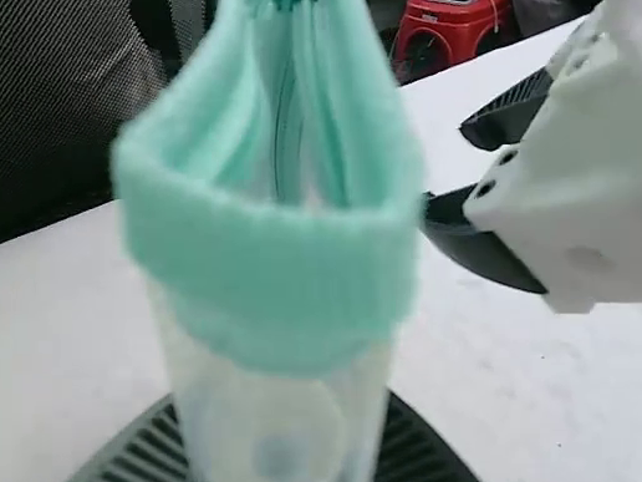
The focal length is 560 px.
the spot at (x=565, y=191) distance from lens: 5.1 in
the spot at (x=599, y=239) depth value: 5.1 in
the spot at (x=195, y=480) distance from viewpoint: 3.7 in
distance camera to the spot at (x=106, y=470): 3.5 in
